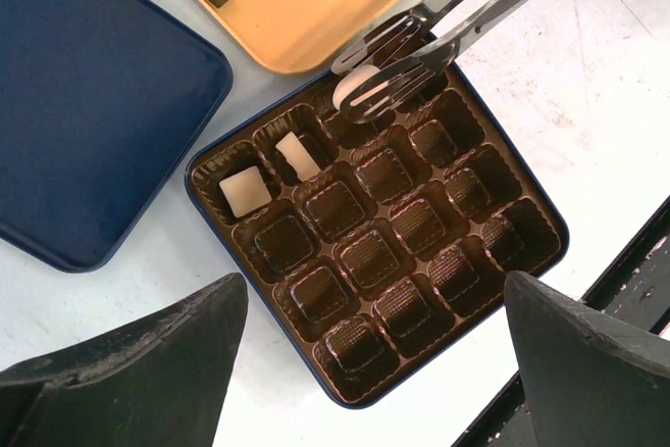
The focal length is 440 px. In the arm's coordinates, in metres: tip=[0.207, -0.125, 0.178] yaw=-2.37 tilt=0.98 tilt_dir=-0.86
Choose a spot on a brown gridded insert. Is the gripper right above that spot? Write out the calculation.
Brown gridded insert: at (379, 249)
Spot straight below the gripper: (356, 274)
Error right in the image ~ 0.017 m
Error up in the image ~ 0.018 m
Image right, in the arm's axes = (cos(yaw), sin(yaw)) = (cos(-2.37), sin(-2.37)) = (-0.717, -0.697)
Image up, in the arm's axes = (-sin(yaw), cos(yaw)) = (0.697, -0.717)
Move = error right * image right + error up * image up = 0.017 * (-0.717, -0.697) + 0.018 * (0.697, -0.717) = (0.000, -0.025) m
New position = tip + move = (0.207, -0.125) + (0.000, -0.025) = (0.207, -0.150) m
Length of the move = sqrt(0.000**2 + (-0.025)**2) = 0.025 m
Lined up (within 0.02 m)? 0.025 >= 0.02, so no
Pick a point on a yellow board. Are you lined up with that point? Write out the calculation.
Yellow board: at (293, 19)
Spot straight below the gripper: (356, 274)
Error right in the image ~ -0.047 m
Error up in the image ~ 0.190 m
Image right, in the arm's axes = (cos(yaw), sin(yaw)) = (cos(-2.37), sin(-2.37)) = (-0.717, -0.697)
Image up, in the arm's axes = (-sin(yaw), cos(yaw)) = (0.697, -0.717)
Move = error right * image right + error up * image up = -0.047 * (-0.717, -0.697) + 0.190 * (0.697, -0.717) = (0.166, -0.103) m
New position = tip + move = (0.207, -0.125) + (0.166, -0.103) = (0.373, -0.228) m
Length of the move = sqrt(0.166**2 + (-0.103)**2) = 0.195 m
Lined up (within 0.02 m)? 0.195 >= 0.02, so no
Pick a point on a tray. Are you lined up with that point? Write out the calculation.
Tray: at (88, 86)
Spot straight below the gripper: (356, 274)
Error right in the image ~ -0.190 m
Error up in the image ~ 0.133 m
Image right, in the arm's axes = (cos(yaw), sin(yaw)) = (cos(-2.37), sin(-2.37)) = (-0.717, -0.697)
Image up, in the arm's axes = (-sin(yaw), cos(yaw)) = (0.697, -0.717)
Move = error right * image right + error up * image up = -0.190 * (-0.717, -0.697) + 0.133 * (0.697, -0.717) = (0.229, 0.037) m
New position = tip + move = (0.207, -0.125) + (0.229, 0.037) = (0.436, -0.088) m
Length of the move = sqrt(0.229**2 + 0.037**2) = 0.232 m
Lined up (within 0.02 m)? 0.232 >= 0.02, so no
